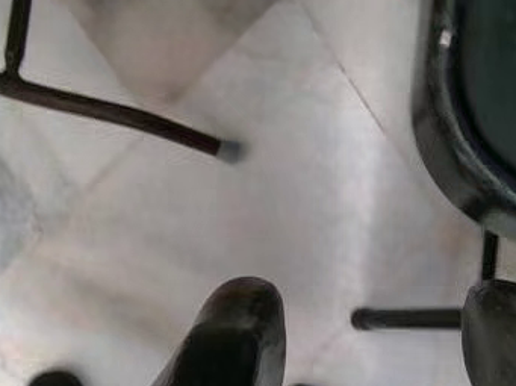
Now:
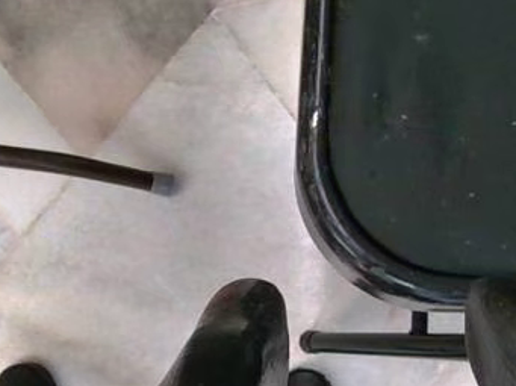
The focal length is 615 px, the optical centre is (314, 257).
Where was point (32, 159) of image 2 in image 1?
[108, 111]
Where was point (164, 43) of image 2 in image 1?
[239, 16]
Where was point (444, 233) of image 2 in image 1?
out of view
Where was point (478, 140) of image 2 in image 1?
out of view
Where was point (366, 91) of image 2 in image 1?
[499, 14]
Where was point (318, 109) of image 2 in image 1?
[449, 28]
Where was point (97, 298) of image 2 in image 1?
[153, 258]
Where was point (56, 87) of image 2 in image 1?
[131, 50]
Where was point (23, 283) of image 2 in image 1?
[81, 237]
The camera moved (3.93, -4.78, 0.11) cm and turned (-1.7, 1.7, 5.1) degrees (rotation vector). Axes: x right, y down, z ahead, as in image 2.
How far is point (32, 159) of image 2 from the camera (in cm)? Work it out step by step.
In image 1: (108, 111)
Lens distortion: small
With the camera's turn undone = (108, 111) rotated by (1.7, -1.7, -5.1) degrees = (73, 110)
Shift in y = 110 - 159 = -49 px
Pixels from centre = 110 - 257 = -147 px
Depth = (focal length * move down - pixels from centre * move ahead) / shift = (615 * (-4.78) - (-147) * 0.11) / (-49) = (-2939.7 - (-16.17)) / (-49) = -2923.53 / (-49) = 59.7 cm
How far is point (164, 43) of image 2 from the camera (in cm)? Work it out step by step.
In image 1: (239, 16)
Lens distortion: small
With the camera's turn undone = (239, 16) rotated by (1.7, -1.7, -5.1) degrees = (197, 2)
Shift in y = 2 - 43 = -41 px
Pixels from centre = 2 - 257 = -255 px
Depth = (focal length * move down - pixels from centre * move ahead) / shift = (615 * (-4.78) - (-255) * 0.11) / (-41) = (-2939.7 - (-28.05)) / (-41) = -2911.65 / (-41) = 71.0 cm
